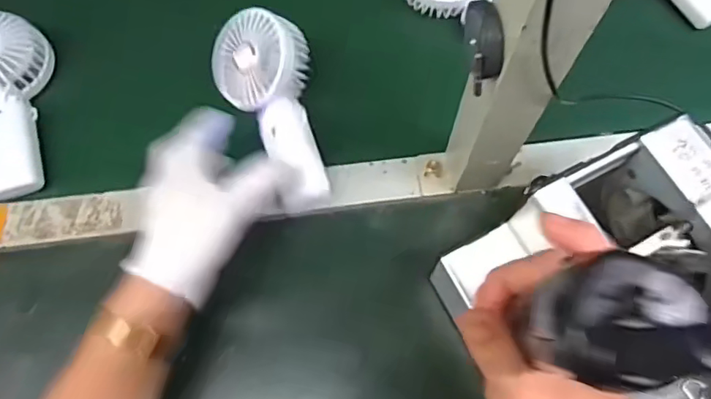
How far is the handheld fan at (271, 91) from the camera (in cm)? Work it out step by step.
Endpoints: (256, 7), (288, 211)
Physical size ≈ 18.3 cm
Size in the image = √((288 - 256)² + (211 - 7)²) = 206 px
Focal length ≈ 530 px
Depth = focal length · physical size / size in the image = 530 · 18.3 / 206 = 47.1 cm
